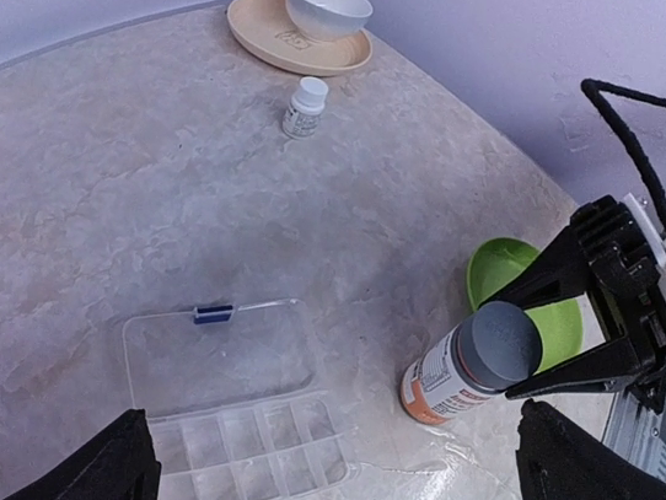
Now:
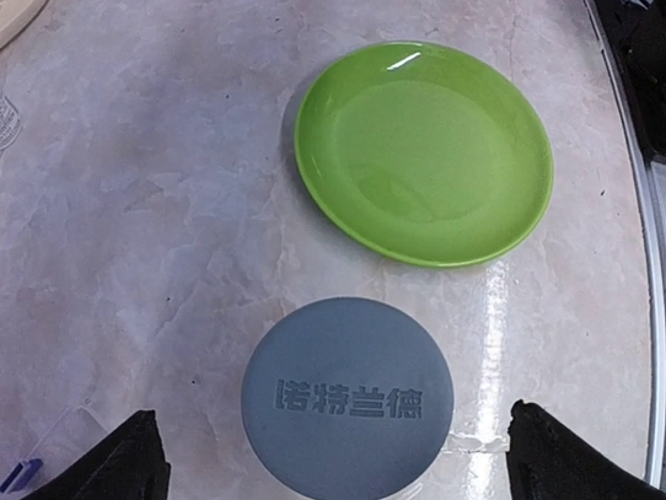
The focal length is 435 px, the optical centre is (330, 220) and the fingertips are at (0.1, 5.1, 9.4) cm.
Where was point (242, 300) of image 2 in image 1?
[406, 316]
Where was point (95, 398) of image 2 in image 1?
[294, 309]
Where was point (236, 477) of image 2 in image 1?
[356, 400]
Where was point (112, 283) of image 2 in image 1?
[338, 260]
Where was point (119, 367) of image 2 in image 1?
[320, 304]
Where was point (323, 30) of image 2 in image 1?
[497, 216]
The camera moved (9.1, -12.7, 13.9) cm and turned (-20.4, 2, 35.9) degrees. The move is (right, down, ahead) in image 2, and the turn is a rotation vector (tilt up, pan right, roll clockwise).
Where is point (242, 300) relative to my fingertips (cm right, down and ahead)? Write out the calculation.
Match in image 1: (406, 316)
Lens distortion: small
With the camera's turn undone = (406, 316) rotated by (20.4, -2, -35.9) degrees = (386, 111)
Shift in y = 111 - 300 = -189 px
Pixels from centre = 111 - 220 = -109 px
Depth = (focal length * move down - pixels from centre * move ahead) / shift = (435 * (-12.7) - (-109) * 13.9) / (-189) = (-5524.5 - (-1515.1)) / (-189) = -4009.4 / (-189) = 21.2 cm
Right of the camera ≈ -4.4 cm
Down from the camera ≈ 4.0 cm
Offset = (right, down, depth) - fingertips = (-4.4, 4.0, 21.2) - (0.1, 5.1, 9.4) = (-4.5, -1.1, 11.8) cm
Between the fingers? no
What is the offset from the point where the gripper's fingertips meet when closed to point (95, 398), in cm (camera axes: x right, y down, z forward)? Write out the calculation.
Match in image 1: (294, 309)
Lens distortion: too large to triangulate
Estimated depth ≈ 18.6 cm
Right of the camera ≈ -12.0 cm
Down from the camera ≈ 9.1 cm
Offset = (right, down, depth) - fingertips = (-12.0, 9.1, 18.6) - (0.1, 5.1, 9.4) = (-12.1, 4.0, 9.2) cm
Between the fingers? no
